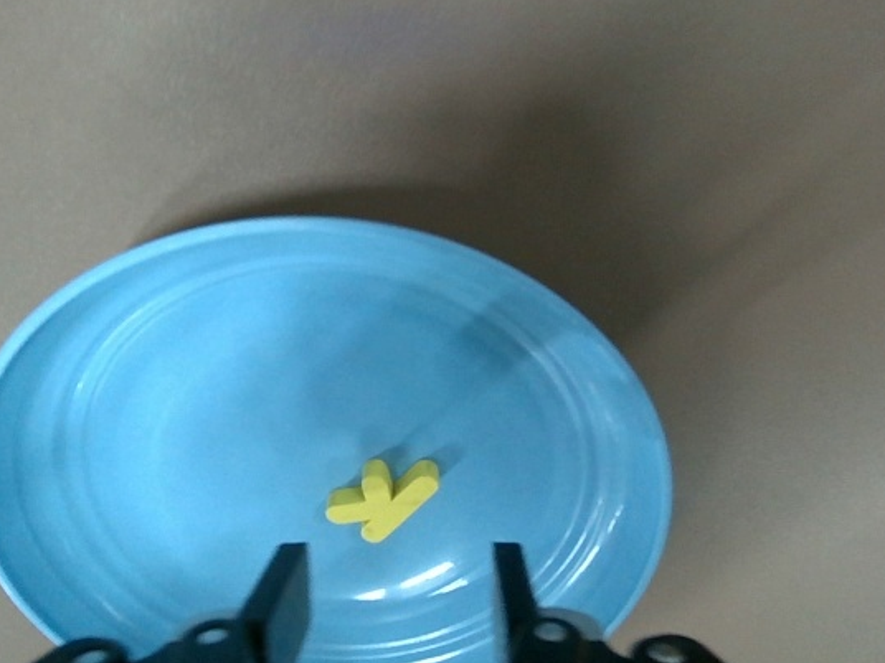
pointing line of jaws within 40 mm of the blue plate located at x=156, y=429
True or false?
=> false
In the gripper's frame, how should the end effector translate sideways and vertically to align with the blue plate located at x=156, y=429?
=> 73 mm to the left, then 32 mm up
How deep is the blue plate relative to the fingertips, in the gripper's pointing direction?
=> 26 mm
